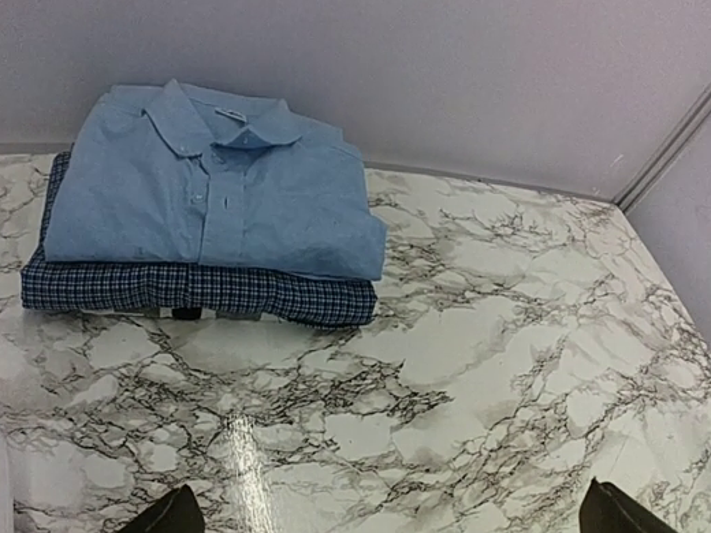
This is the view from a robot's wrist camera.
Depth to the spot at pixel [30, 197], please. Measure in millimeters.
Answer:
Somewhere near 391 mm.
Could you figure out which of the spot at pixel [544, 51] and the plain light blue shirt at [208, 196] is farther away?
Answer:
That's the spot at pixel [544, 51].
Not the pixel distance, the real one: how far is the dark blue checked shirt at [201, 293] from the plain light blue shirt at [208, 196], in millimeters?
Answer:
Roughly 74 mm in a straight line.
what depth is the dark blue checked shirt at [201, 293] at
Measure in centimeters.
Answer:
It's about 33.1 cm away.
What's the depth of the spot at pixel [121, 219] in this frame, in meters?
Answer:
Around 0.310 m.
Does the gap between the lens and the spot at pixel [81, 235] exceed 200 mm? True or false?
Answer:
true
